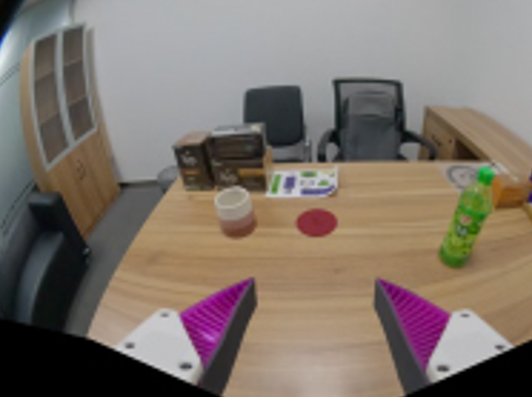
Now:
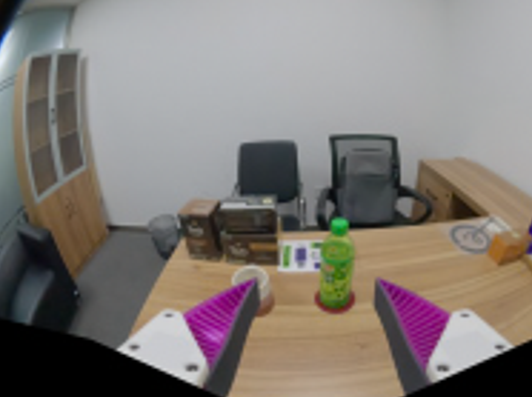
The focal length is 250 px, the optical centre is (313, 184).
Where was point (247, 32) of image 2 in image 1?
out of view
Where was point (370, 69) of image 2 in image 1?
[375, 17]
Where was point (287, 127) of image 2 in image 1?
[292, 73]
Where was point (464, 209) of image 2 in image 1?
[466, 154]
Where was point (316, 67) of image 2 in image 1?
[320, 14]
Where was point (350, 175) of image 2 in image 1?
[352, 116]
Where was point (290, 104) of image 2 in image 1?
[295, 50]
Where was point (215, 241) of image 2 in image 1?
[207, 170]
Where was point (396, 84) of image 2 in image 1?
[402, 32]
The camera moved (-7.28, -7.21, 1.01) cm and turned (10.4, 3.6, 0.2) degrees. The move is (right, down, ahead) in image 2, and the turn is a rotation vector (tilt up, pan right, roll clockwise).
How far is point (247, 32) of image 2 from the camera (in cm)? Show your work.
Same point in image 1: out of view, so can't triangulate
Estimated depth ≈ 145.1 cm
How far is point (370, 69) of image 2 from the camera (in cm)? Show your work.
Same point in image 1: (375, 17)
Lens distortion: too large to triangulate
Estimated depth ≈ 161.4 cm
